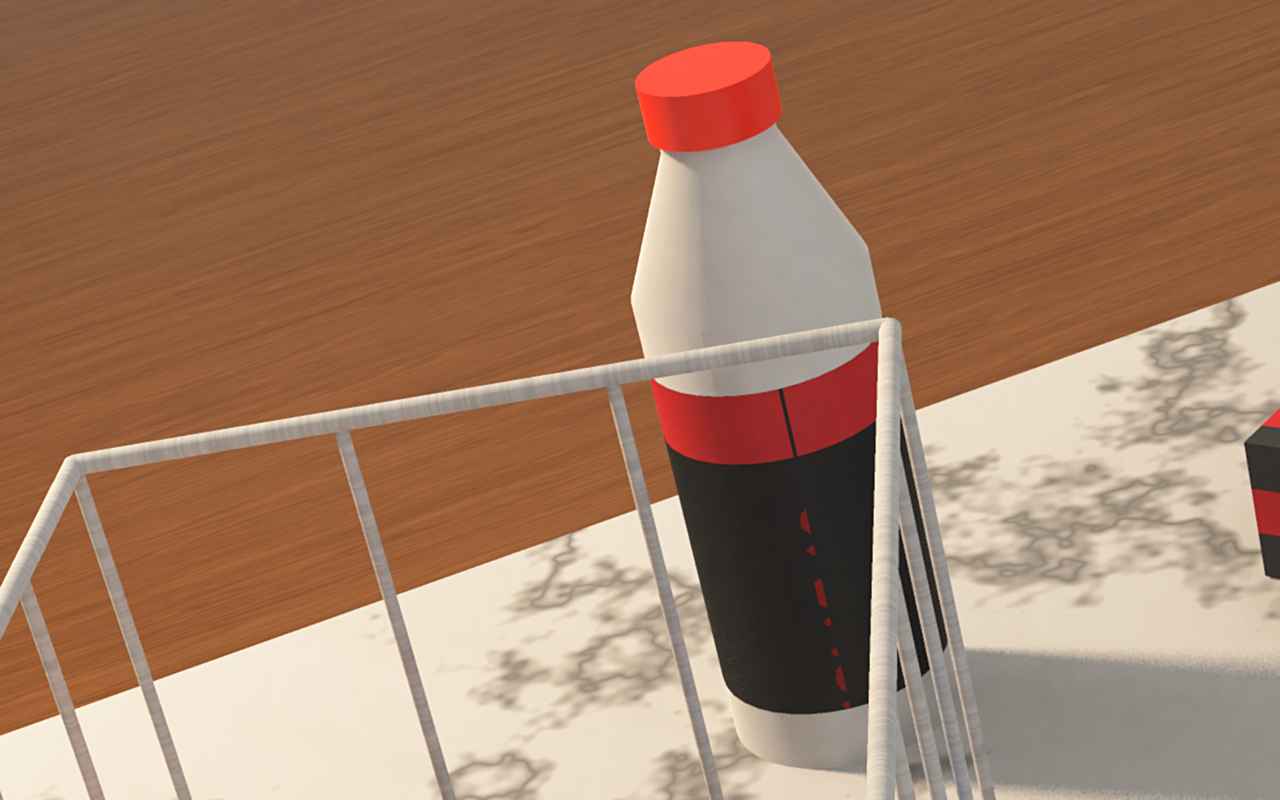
Measure how far the surface at column 1163, row 13 and the surface at column 899, row 713 are from each other. Give it in metres. Roughly is fine. Digits only.
2.32
Where along the depth axis is the bottle @ column 771, row 421, counting from the camera (metres)? Roughly is fine. Digits only.
0.72
Could you work out the distance between the bottle @ column 771, row 421 and the surface at column 1271, row 635 (metres)? Roughly is fine. Digits only.
0.14
So how far away from us is the surface at column 909, row 556 in this picture (metres)? Roughly is fine. Digits only.
0.64
Could you check which is nearer to the camera, the surface at column 899, row 713 or the surface at column 1159, row 141?
surface at column 899, row 713
What distance separates the surface at column 1271, row 635 from the camera (metres)? Roughly is fine. Digits only.
0.77
